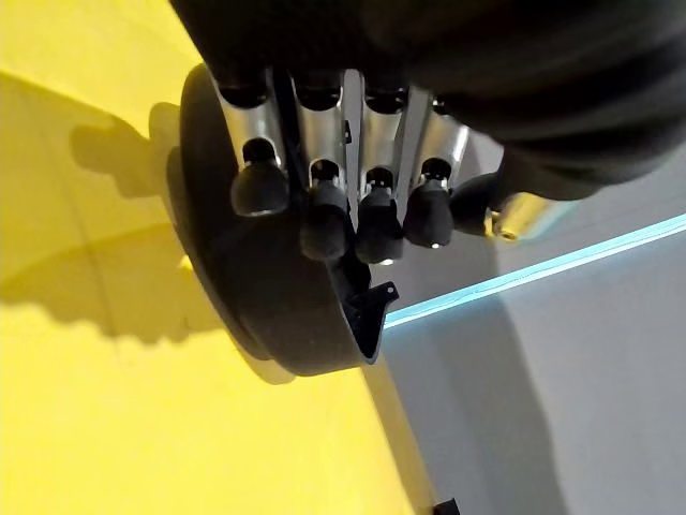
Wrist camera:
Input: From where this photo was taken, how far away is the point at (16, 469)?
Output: 7.1 centimetres
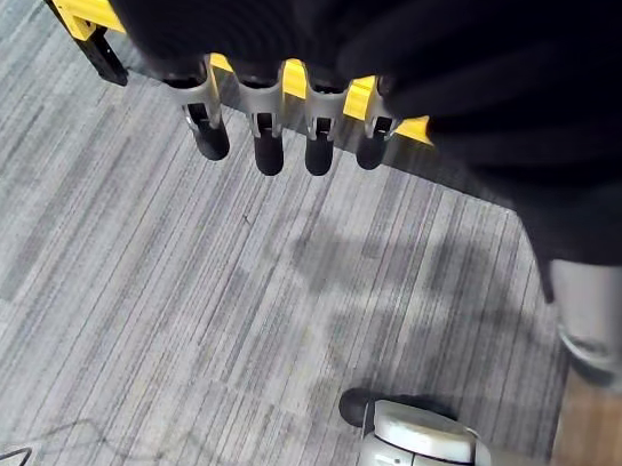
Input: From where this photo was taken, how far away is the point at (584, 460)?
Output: 52.7 centimetres
